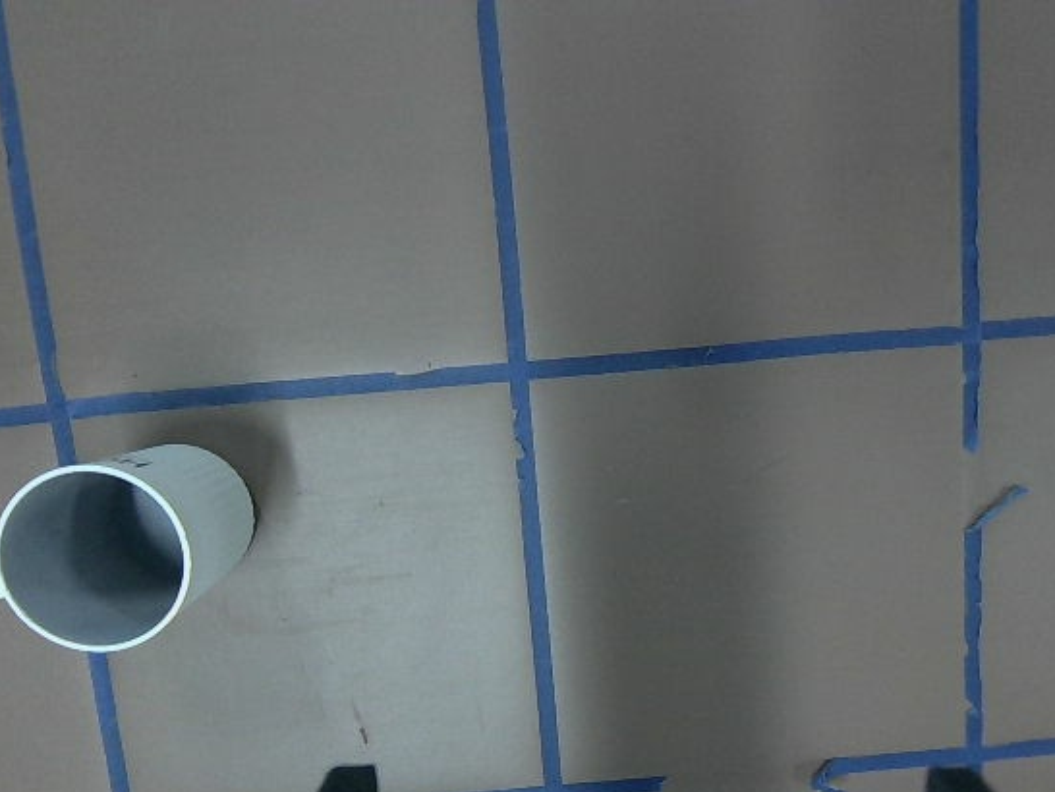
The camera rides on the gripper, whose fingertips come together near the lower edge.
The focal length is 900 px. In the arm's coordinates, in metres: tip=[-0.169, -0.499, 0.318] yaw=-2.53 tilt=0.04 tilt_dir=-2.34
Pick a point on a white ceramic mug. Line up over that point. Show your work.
White ceramic mug: at (109, 545)
Spot straight below the gripper: (582, 511)
Error right in the image ≈ -0.243 m
Error up in the image ≈ -0.010 m
Image right, in the arm's axes = (cos(yaw), sin(yaw)) = (cos(-2.53), sin(-2.53)) = (-0.819, -0.574)
Image up, in the arm's axes = (-sin(yaw), cos(yaw)) = (0.574, -0.819)
Move = error right × image right + error up × image up = -0.243 × (-0.819, -0.574) + (-0.010) × (0.574, -0.819) = (0.193, 0.148) m
Target = tip + move = (-0.169, -0.499) + (0.193, 0.148) = (0.024, -0.351) m
Length of the move = √(0.193² + 0.148²) = 0.243 m
Lined up before the move (within 0.02 m)? 0.243 ≥ 0.02, so no
